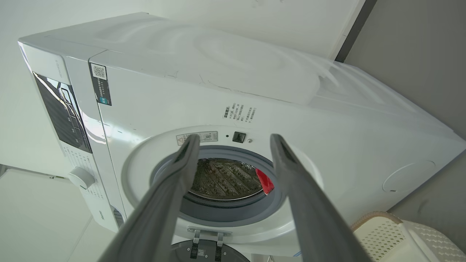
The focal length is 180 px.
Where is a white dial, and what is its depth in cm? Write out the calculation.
Pixel: (81, 178)
Edges: (72, 169), (89, 186)
Span in pixels = √((89 − 72)² + (186 − 169)²) = 24 px
True span ≈ 5.3 cm
Distance from the camera = focal length × true span ÷ span in pixels = 180 × 5.3 ÷ 24 = 39.8 cm
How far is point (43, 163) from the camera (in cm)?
109.7
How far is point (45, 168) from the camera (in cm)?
111.9
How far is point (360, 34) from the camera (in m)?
0.738
